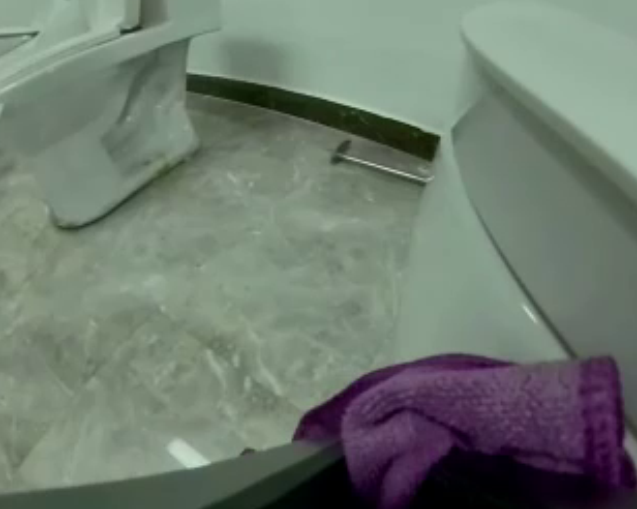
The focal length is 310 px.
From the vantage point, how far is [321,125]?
3.677 ft

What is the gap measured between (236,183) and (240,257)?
0.289 m

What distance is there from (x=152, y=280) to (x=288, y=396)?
1.298 ft

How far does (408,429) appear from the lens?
0.080 meters

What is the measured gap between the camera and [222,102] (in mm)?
1313

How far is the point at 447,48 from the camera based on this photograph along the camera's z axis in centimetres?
71.4

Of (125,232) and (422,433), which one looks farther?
(125,232)

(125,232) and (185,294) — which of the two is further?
(125,232)

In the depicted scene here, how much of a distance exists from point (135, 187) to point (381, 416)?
3.247ft

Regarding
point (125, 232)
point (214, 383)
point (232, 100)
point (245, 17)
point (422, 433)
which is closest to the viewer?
point (422, 433)

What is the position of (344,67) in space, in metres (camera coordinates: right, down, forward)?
(0.064, -0.600, 0.936)

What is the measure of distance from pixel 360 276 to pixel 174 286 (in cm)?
38.7

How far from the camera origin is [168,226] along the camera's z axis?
30.41 inches

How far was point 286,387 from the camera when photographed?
1.600ft

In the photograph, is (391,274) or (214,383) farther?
(391,274)

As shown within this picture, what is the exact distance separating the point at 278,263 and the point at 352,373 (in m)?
0.285

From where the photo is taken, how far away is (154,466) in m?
0.408

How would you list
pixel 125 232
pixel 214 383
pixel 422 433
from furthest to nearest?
1. pixel 125 232
2. pixel 214 383
3. pixel 422 433

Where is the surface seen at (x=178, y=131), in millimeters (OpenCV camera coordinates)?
(-450, -390, 966)

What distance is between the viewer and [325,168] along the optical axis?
3.012 feet

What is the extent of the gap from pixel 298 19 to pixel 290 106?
31.3 centimetres

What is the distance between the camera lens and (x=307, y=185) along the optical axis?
0.863 metres

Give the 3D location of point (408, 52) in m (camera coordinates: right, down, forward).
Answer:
(0.231, -0.577, 0.787)
